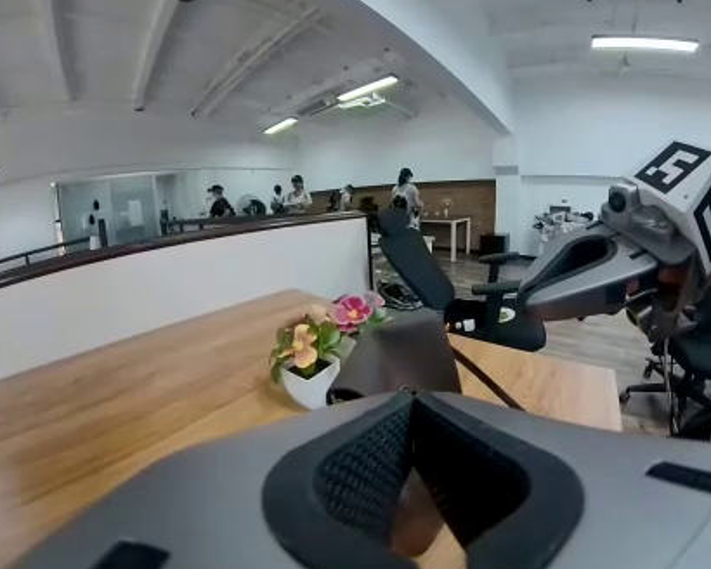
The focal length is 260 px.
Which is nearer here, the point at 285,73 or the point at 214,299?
the point at 214,299

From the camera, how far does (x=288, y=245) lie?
989mm

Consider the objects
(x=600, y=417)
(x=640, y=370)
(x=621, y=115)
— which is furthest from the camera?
(x=621, y=115)

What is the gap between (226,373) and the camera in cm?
50.4

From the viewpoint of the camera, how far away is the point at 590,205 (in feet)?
8.98

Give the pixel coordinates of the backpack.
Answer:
[392,354]

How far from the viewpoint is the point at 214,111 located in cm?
486.8

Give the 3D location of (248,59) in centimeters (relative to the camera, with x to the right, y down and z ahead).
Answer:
(-178.3, -330.8, 313.7)

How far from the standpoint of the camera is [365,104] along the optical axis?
4019 mm

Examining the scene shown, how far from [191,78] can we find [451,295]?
544.8 cm

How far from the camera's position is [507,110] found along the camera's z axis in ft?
9.40

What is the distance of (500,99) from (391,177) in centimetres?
254.0

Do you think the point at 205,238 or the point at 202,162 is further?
the point at 202,162

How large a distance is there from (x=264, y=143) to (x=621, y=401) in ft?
24.01

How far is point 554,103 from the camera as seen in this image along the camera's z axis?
2637 millimetres

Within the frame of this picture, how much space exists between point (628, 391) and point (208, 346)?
6.306 ft

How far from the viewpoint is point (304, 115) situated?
15.384ft

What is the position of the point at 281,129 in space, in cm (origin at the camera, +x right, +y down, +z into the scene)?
(-184.9, -357.4, 557.6)
